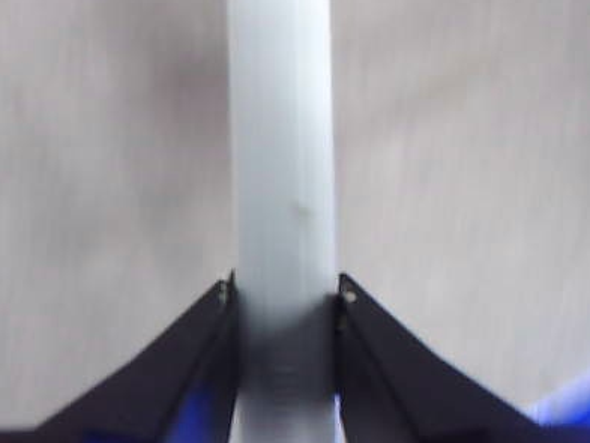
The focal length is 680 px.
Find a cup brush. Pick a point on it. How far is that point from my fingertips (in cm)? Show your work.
Where the fingertips would meet: pixel (285, 297), depth: about 13.3 cm
Cup brush: pixel (278, 99), depth: about 11.2 cm
Forward = object depth - fingertip depth = 11.2 - 13.3 = -2.1 cm
Right of the fingertips: about -0.1 cm
Down from the fingertips: about -3.7 cm
Distance = sqrt(forward^2 + right^2 + down^2) = sqrt((-2.1)^2 + (-0.1)^2 + (-3.7)^2) = 4.3 cm
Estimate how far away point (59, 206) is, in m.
0.318
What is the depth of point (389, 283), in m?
0.309
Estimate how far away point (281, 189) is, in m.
0.112
